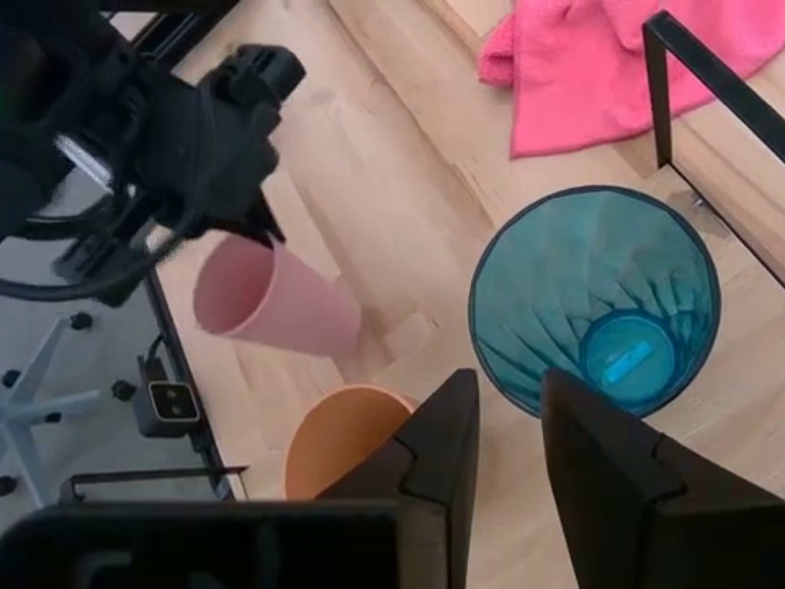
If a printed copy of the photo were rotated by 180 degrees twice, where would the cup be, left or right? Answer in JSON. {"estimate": "left"}
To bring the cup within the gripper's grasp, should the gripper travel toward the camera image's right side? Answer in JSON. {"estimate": "no"}
